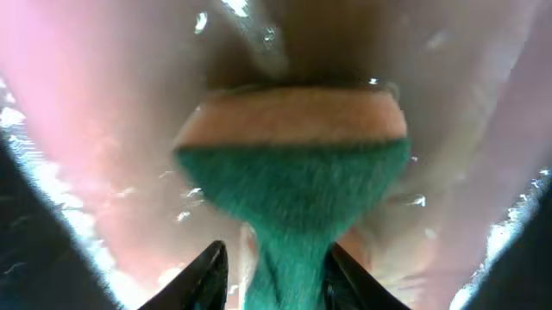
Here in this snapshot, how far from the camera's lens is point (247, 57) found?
0.241 feet

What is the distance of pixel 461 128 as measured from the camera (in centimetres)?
8.3

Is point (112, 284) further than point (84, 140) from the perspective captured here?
Yes

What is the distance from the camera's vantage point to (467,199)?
9.8 centimetres

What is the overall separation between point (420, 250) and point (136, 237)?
0.394ft

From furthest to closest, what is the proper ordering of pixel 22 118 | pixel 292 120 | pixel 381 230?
pixel 381 230, pixel 22 118, pixel 292 120

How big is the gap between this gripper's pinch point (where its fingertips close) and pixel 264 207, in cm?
3.3

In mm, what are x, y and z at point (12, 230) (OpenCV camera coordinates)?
(-88, 26, 94)

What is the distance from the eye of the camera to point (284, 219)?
7.0cm

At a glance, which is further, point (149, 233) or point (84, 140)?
point (149, 233)

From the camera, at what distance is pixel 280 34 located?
0.069 m

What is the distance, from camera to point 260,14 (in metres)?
0.067

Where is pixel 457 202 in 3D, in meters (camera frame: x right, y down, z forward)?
(0.066, 0.018, 0.100)

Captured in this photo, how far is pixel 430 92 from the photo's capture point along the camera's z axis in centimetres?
7.7

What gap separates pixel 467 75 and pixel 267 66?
5.3 cm

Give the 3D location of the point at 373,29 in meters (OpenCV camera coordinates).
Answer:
(0.024, -0.030, 0.068)

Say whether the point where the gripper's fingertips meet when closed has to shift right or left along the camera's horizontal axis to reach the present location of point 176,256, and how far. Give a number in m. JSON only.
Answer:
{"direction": "left", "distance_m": 0.044}

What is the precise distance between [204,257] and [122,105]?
5.1 centimetres

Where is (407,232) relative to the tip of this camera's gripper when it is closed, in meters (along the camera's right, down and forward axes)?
(0.053, -0.004, 0.015)

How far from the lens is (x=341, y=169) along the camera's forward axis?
0.065 m

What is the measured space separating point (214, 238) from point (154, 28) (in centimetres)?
8.2

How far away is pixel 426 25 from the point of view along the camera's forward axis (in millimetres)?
67

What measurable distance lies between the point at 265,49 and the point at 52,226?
10.6 centimetres

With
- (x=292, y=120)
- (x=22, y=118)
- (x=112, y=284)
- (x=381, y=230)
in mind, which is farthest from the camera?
(x=112, y=284)

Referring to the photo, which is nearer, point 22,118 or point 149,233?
point 22,118

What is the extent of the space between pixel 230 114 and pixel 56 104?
0.190ft

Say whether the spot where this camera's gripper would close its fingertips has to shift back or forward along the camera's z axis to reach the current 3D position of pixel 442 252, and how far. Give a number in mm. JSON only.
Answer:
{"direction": "forward", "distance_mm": 21}
